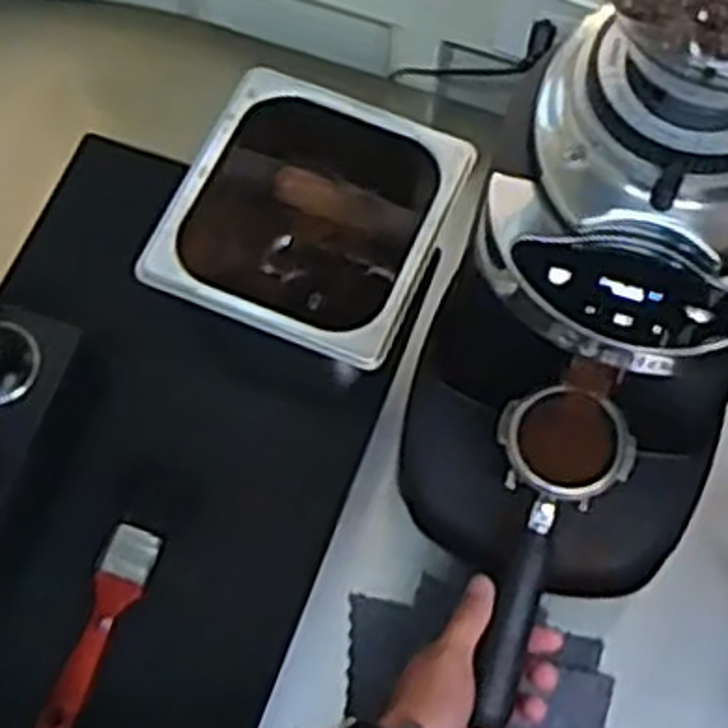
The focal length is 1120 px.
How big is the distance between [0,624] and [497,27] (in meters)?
0.545

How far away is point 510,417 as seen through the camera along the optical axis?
0.667 metres

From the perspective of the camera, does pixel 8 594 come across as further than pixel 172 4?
No

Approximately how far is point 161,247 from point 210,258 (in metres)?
0.084

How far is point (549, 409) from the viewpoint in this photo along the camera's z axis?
66.6 cm

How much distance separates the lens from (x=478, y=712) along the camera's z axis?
2.151ft

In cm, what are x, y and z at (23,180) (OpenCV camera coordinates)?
(-37.2, -19.9, 124.0)

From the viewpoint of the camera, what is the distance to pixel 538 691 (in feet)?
2.162

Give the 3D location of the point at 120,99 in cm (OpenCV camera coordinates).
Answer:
(-24.0, -25.9, 112.5)

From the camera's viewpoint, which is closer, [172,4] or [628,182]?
[628,182]

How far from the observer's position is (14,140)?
1201 millimetres

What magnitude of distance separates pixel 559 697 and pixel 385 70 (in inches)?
21.04

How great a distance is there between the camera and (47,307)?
1.032 metres

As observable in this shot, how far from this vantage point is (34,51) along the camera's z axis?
3.596 feet

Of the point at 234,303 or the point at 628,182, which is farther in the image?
the point at 234,303

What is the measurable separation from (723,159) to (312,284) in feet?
1.185

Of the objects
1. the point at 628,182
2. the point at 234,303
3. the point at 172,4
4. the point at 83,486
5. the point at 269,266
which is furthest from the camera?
the point at 172,4

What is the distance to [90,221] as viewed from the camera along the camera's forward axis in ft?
3.336

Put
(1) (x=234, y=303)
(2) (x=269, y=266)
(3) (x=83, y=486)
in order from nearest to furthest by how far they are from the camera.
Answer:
(1) (x=234, y=303) → (3) (x=83, y=486) → (2) (x=269, y=266)

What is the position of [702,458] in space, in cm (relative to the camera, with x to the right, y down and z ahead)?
(22.8, 6.4, 75.1)

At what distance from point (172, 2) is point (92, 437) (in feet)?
1.465

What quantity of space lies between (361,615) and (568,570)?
140 millimetres

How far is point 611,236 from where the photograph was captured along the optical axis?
0.572 m
